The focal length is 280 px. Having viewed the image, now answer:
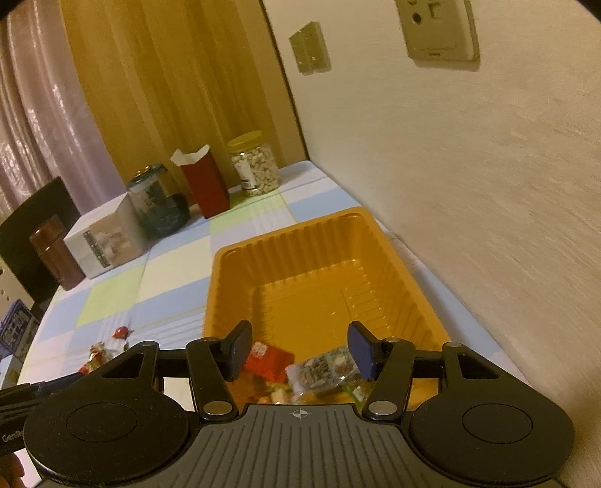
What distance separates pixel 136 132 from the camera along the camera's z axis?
57.4 centimetres

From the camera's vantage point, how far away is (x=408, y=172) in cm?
30.2

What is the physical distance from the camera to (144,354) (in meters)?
0.076

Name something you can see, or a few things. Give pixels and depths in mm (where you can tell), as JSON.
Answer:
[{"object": "red packet", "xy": [269, 360], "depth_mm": 263}, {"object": "clear patterned packet", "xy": [323, 370]}, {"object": "orange tray", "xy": [286, 240], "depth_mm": 369}]

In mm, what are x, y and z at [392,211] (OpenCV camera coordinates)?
(135, -71, 388)

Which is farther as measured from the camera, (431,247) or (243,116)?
(243,116)

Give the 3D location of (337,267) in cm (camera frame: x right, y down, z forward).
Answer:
(5.2, 1.0, 38.0)

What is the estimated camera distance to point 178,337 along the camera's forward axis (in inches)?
14.27

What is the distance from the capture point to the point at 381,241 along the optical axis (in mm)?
300

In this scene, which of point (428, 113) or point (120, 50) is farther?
point (120, 50)

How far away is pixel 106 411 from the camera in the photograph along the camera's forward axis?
47 millimetres

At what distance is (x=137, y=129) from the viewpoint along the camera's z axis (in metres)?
0.570

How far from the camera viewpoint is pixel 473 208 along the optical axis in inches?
8.44

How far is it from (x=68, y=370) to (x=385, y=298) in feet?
1.764

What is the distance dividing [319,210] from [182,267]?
0.277m

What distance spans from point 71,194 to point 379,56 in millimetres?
1790

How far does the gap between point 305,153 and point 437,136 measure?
56.0cm

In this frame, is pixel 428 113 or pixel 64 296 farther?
pixel 64 296
